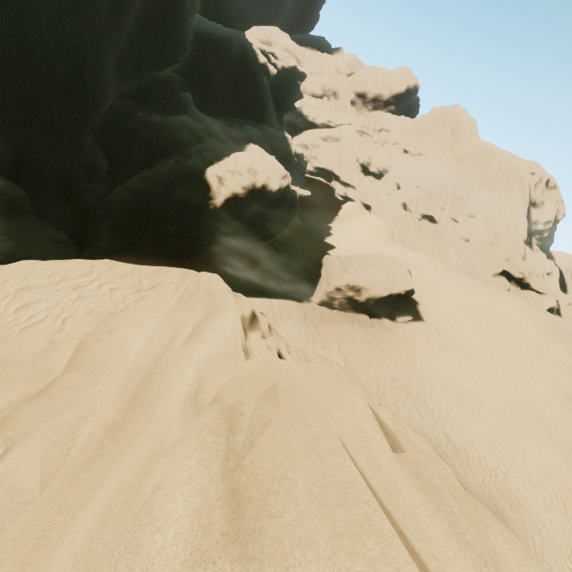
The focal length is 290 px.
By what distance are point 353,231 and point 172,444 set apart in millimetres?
52506

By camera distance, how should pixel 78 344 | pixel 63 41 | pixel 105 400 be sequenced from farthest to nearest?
pixel 63 41, pixel 78 344, pixel 105 400

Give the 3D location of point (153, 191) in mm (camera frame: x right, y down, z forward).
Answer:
(-11232, -7979, 24203)

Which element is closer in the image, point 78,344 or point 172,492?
point 172,492

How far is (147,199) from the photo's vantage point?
963 inches

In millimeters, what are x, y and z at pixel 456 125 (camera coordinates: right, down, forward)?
(33151, -31237, 55688)

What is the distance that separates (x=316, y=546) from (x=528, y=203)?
58.3 meters

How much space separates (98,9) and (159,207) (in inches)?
559

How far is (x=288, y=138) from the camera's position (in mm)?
41906

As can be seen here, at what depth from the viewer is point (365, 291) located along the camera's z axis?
90.7 feet

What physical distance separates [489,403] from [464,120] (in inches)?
2232

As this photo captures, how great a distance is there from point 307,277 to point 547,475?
24.7m

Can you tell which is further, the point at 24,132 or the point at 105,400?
the point at 24,132

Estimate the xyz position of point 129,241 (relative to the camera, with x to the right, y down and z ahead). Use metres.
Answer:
(-13.87, -3.91, 25.30)

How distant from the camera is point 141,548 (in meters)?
1.06

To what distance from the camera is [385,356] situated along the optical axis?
24.8 meters

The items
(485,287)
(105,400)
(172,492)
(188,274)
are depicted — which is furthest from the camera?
(485,287)

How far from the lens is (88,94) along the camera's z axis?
2375 centimetres

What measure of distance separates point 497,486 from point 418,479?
73.8 ft

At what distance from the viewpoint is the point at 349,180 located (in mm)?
59500

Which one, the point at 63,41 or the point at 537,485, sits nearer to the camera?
the point at 537,485

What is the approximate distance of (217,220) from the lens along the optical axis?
990 inches

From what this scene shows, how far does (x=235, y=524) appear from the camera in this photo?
3.50 ft
